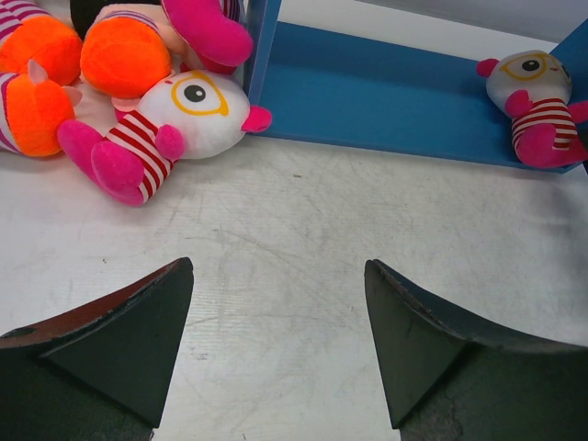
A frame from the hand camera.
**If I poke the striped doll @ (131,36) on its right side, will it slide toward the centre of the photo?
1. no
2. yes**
1. no

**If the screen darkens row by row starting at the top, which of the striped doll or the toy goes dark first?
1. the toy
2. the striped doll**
2. the striped doll

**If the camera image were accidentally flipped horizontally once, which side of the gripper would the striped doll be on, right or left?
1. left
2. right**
2. right

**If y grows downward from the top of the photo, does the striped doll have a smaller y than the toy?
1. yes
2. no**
1. yes

